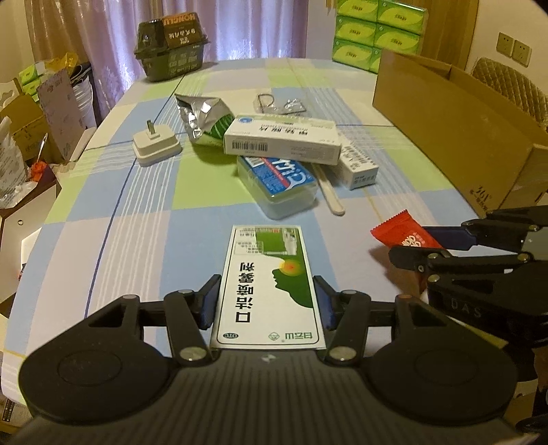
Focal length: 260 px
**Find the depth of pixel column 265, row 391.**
The depth is 4.8 cm.

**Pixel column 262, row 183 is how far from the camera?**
It's about 24.1 cm away.

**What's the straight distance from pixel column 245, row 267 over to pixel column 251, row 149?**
Somewhere around 15.6 cm.

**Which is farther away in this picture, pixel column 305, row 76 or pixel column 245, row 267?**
Pixel column 305, row 76, by depth.

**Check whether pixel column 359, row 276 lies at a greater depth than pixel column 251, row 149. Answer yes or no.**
no

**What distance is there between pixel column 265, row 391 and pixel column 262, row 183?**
About 20.6 cm apart.

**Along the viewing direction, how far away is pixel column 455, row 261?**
The depth is 11.8 cm.

